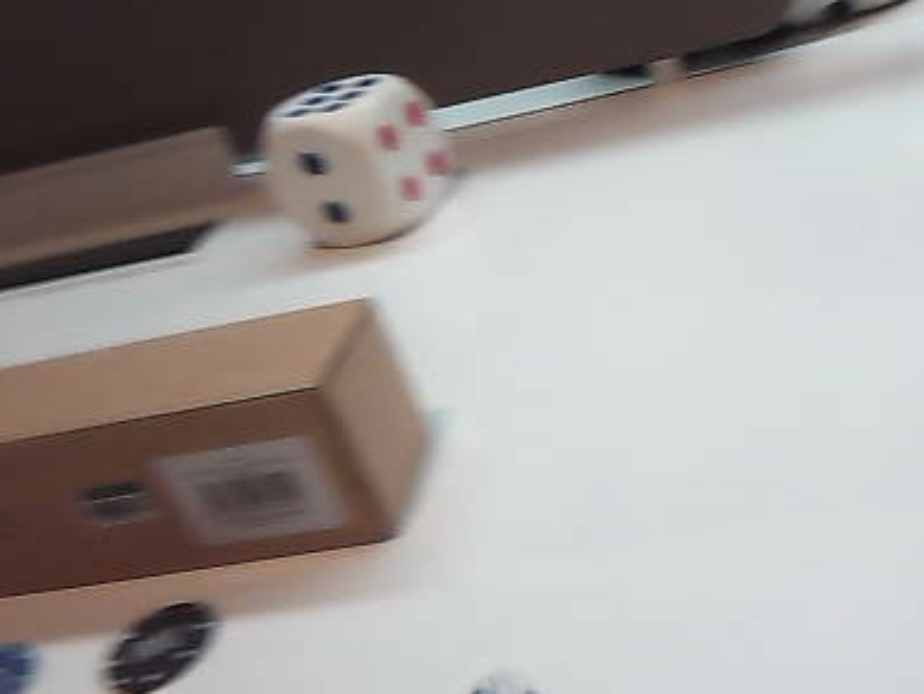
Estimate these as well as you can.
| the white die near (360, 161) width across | 10.9 centimetres |
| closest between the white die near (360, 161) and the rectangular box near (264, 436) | The rectangular box |
